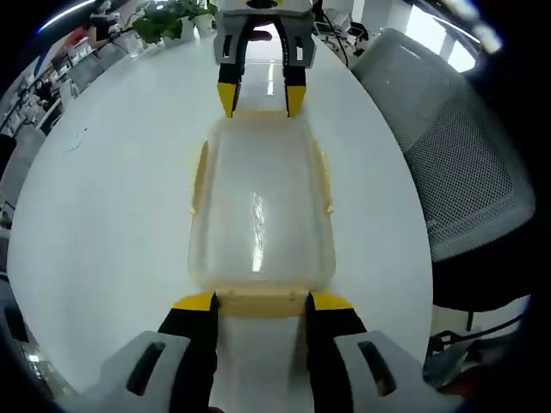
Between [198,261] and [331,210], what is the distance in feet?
0.374

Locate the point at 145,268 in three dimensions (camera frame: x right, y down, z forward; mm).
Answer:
(-110, 54, 127)

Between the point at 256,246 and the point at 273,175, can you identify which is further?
the point at 273,175

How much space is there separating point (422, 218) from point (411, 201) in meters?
0.024

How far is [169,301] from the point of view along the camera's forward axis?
11.8cm

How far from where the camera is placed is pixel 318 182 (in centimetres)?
15.1

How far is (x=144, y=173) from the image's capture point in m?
0.167

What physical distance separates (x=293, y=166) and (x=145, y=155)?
177 millimetres

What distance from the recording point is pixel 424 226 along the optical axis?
0.489ft

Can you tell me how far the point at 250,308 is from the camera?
109mm

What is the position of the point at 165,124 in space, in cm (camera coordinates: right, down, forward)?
(-14.4, -11.5, 20.1)

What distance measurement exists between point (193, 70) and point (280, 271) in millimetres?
405

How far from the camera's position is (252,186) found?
146 mm

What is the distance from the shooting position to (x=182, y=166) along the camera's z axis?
17.0cm

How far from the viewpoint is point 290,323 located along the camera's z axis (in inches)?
4.48

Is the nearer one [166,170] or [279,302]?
[279,302]

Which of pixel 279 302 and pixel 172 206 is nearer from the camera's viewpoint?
pixel 279 302
